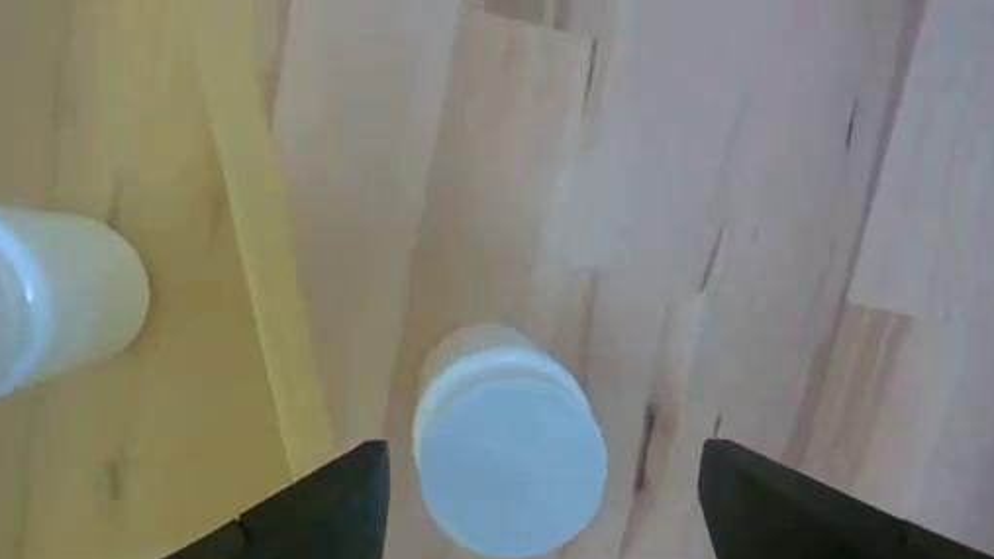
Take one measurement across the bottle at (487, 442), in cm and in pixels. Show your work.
Actual size ≈ 3.6 cm
Edges: (412, 442), (604, 442)
Size in pixels = 604 - 412 = 192 px
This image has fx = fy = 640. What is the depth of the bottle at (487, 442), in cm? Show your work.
Depth = focal length × actual size / size in pixels = 640 × 3.6 / 192 = 12.0 cm
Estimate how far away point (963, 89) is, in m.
0.19
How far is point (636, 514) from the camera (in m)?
0.20
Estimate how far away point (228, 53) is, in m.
0.17
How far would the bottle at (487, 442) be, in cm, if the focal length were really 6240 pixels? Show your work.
Depth = focal length × actual size / size in pixels = 6240 × 3.6 / 192 = 117.0 cm
